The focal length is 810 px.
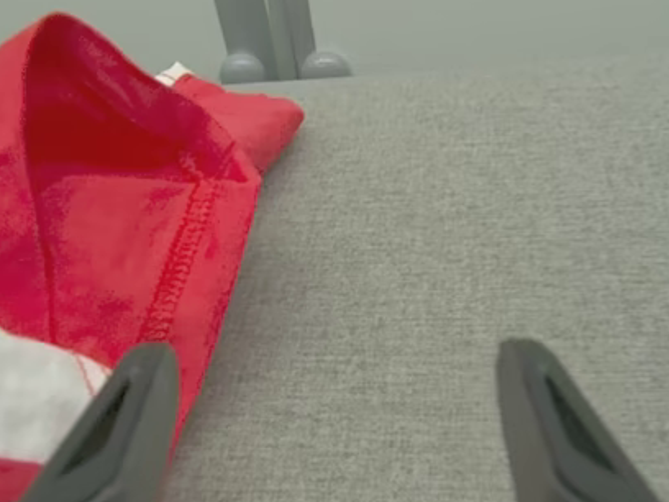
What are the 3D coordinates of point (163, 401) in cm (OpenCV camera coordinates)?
(-2.0, 1.8, 9.7)

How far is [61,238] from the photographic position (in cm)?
19.1

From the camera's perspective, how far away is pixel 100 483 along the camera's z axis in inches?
3.16

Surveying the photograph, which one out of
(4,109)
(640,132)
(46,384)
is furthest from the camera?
(640,132)

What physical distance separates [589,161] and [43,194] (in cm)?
16.8

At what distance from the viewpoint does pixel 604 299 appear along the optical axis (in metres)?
0.21

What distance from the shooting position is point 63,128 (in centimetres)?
20.3

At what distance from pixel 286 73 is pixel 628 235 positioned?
1.564 ft

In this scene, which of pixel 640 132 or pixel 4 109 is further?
pixel 640 132

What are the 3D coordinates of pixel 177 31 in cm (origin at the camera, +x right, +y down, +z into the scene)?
(-12.6, -17.7, 66.4)

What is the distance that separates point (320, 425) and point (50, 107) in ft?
0.34

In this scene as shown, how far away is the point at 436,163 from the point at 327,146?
41 millimetres

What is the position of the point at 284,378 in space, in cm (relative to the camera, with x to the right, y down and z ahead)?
(-1.2, 3.2, 20.4)

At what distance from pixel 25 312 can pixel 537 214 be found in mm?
148

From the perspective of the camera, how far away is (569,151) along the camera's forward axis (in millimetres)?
272

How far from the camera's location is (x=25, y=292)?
17.6 centimetres

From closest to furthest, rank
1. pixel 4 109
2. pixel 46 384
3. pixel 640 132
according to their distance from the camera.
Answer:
pixel 46 384, pixel 4 109, pixel 640 132

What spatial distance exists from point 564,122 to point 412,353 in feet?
0.42

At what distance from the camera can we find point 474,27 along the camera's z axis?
2.036 feet

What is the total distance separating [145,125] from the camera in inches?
8.11

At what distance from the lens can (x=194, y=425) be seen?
0.640 ft
